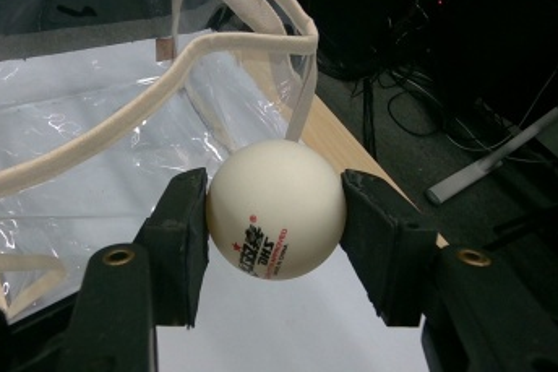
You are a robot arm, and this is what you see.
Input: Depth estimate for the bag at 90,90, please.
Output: 15.3 in.
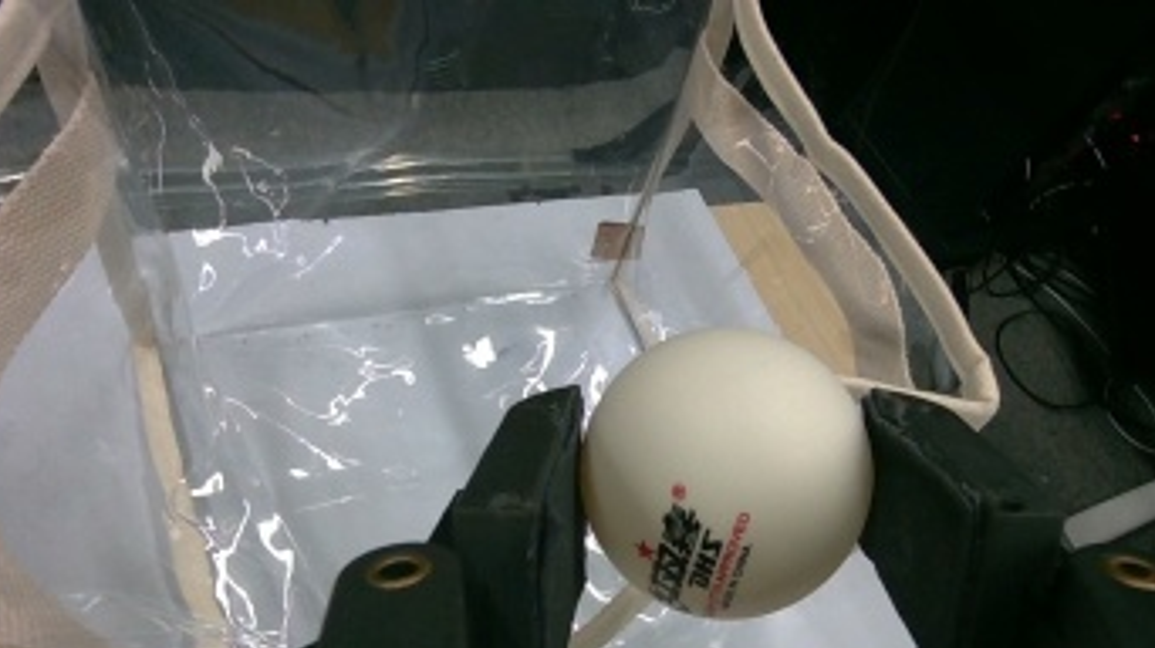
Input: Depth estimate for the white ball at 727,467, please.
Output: 2.9 in.
